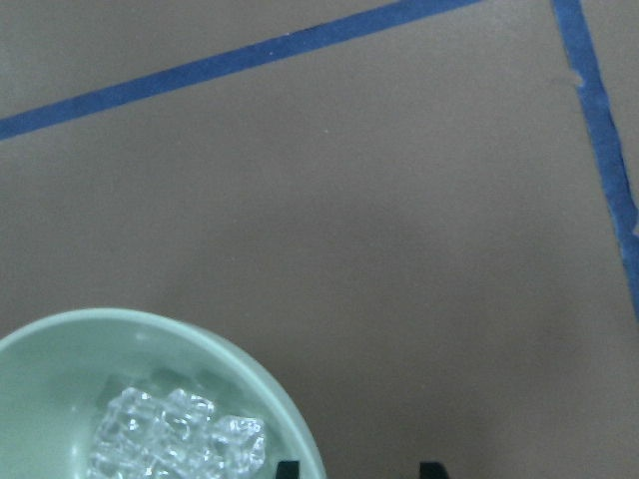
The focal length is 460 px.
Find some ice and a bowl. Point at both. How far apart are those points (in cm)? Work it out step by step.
Ice: at (170, 438), depth ~ 17.4 cm
Bowl: at (67, 363), depth ~ 15.8 cm
Difference across the image ~ 4.4 cm
Depth difference = 17.4 - 15.8 = 1.6 cm
Total distance = sqrt(difference across the image**2 + depth difference**2) = sqrt(4.4**2 + 1.6**2) = 4.7 cm
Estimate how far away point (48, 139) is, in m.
0.208
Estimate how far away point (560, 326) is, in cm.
16.5
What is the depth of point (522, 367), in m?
0.166
